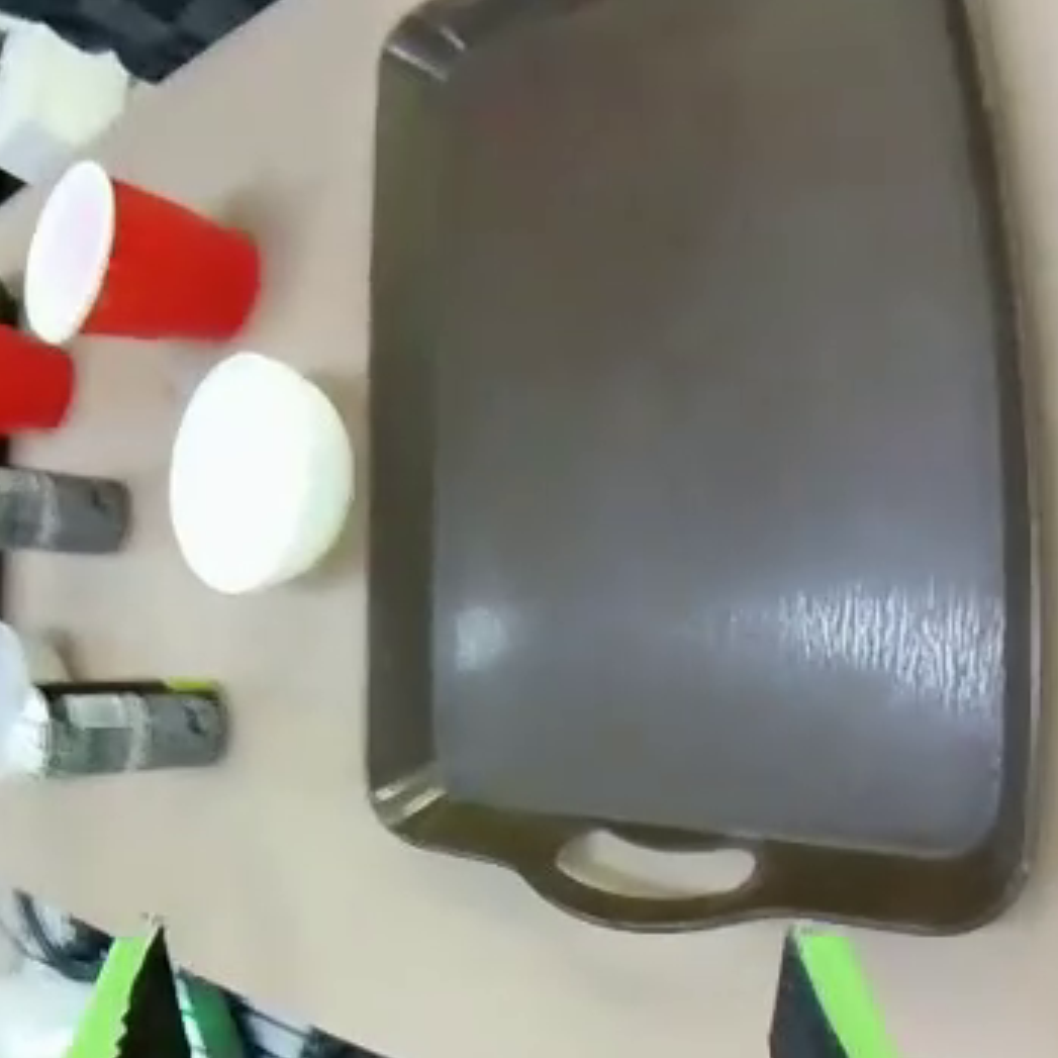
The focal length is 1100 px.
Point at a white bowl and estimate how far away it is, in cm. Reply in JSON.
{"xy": [262, 456], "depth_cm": 50.7}
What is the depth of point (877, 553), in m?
0.34
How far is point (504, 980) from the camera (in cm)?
45.7
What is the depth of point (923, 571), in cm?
33.0
